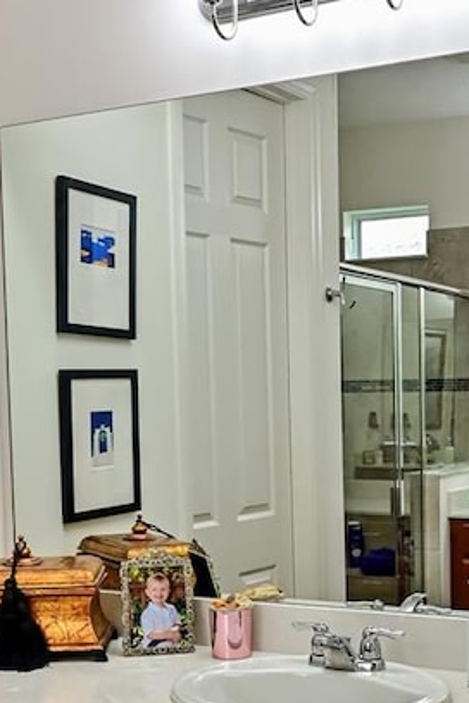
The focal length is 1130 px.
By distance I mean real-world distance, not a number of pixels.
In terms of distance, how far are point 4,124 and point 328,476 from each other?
1190mm

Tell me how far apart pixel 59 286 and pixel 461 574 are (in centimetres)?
118

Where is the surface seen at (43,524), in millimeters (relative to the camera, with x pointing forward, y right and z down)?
(2744, -456, 419)

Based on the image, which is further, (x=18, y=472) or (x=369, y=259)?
(x=18, y=472)

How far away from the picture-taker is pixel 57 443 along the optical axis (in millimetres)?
2744

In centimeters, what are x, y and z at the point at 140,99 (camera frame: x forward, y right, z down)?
(262, -21, -56)

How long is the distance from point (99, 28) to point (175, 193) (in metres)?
0.43

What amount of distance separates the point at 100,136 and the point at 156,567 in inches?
39.4

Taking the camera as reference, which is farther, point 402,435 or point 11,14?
point 11,14

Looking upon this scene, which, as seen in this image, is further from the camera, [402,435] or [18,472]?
[18,472]

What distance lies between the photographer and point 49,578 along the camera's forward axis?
244cm

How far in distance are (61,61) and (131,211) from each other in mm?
390

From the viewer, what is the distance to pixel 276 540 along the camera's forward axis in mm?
2444

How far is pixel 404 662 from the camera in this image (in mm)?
2232

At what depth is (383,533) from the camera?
231cm

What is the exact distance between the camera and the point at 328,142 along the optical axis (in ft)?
7.83

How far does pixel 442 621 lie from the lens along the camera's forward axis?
7.22 feet

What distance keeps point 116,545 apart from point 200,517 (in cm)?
23

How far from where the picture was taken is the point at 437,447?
226cm

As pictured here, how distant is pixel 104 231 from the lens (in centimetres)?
273

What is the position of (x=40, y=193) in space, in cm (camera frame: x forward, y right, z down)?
(278, -46, -37)
